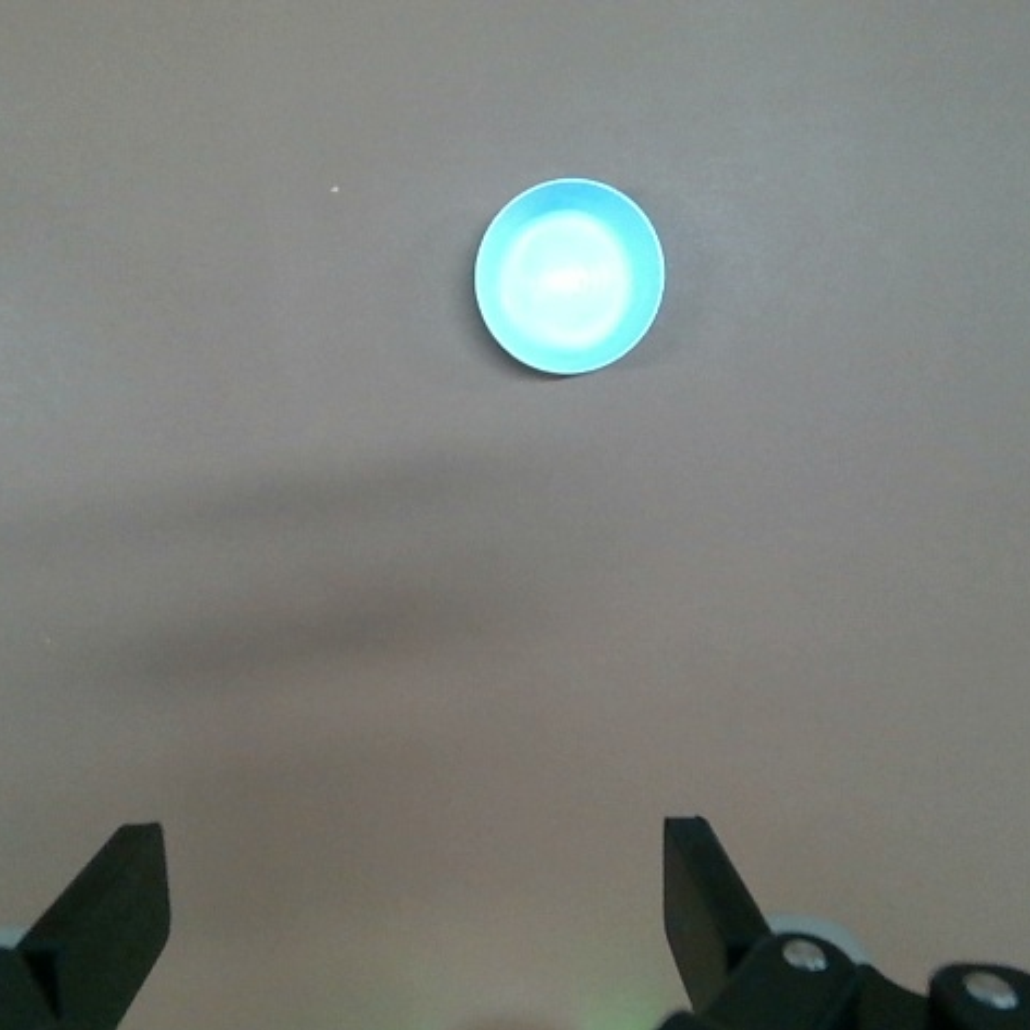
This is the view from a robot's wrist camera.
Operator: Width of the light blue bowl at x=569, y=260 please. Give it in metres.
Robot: Approximately 0.122 m.
